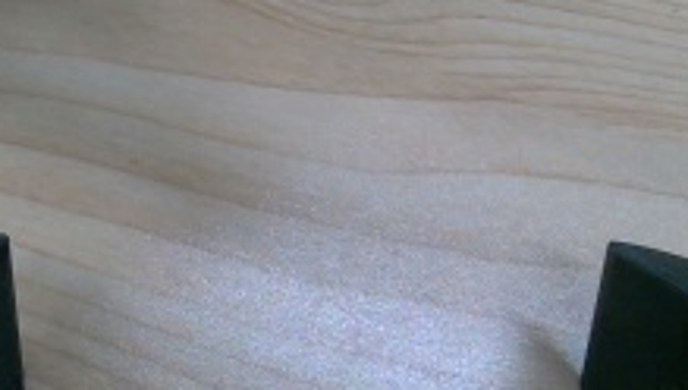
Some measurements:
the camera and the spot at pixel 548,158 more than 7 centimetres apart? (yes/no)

Yes

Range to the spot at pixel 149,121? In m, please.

0.093 metres

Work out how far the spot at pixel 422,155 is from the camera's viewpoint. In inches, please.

3.8 inches

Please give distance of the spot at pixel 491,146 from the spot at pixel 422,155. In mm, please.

10 millimetres

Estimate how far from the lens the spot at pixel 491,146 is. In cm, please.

9.8 centimetres

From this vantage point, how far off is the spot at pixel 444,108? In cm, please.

10.1 centimetres

